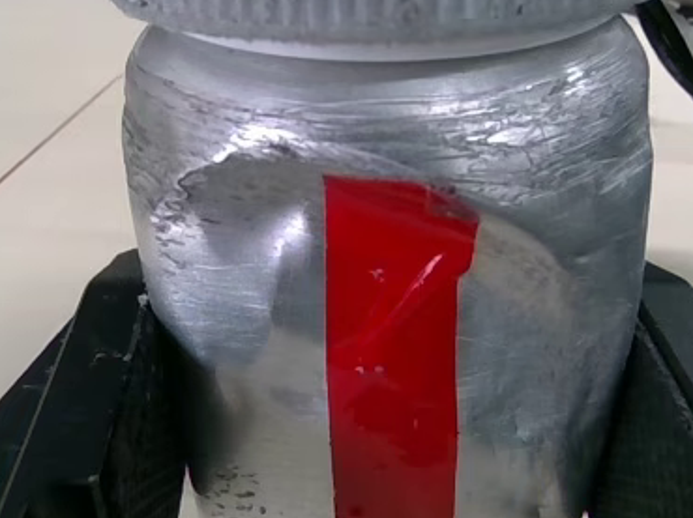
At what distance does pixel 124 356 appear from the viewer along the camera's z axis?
68 mm

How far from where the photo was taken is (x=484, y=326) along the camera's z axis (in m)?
0.062

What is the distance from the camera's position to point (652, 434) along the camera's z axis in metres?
0.070

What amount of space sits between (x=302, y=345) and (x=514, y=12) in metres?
0.032

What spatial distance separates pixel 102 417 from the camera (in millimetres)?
63

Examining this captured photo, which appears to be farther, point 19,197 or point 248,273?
point 19,197

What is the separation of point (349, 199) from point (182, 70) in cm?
1.8

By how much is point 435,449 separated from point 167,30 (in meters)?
0.044

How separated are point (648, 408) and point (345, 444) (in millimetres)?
28

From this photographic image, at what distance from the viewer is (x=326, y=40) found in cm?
5.3

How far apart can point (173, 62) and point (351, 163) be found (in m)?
0.018

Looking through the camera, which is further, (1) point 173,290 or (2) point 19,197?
(2) point 19,197

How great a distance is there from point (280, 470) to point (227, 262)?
0.022m

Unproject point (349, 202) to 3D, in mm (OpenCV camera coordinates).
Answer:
(0, -5, 59)

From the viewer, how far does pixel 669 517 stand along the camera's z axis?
6.8 centimetres

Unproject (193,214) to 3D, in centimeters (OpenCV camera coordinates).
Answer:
(-1.3, -0.4, 6.3)

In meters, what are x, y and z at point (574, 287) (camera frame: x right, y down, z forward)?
(0.019, 0.002, 0.064)

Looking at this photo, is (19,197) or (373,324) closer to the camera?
(373,324)

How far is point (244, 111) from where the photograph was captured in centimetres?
5.8

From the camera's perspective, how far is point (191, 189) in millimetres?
62

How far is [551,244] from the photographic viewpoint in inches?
2.43
